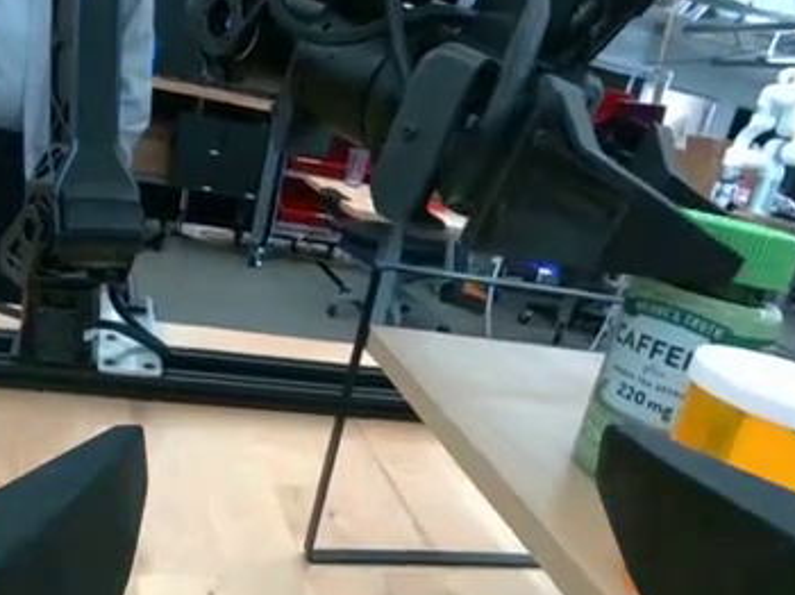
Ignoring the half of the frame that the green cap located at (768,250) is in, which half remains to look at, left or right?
left
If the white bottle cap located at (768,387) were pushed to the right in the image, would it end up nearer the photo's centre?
no
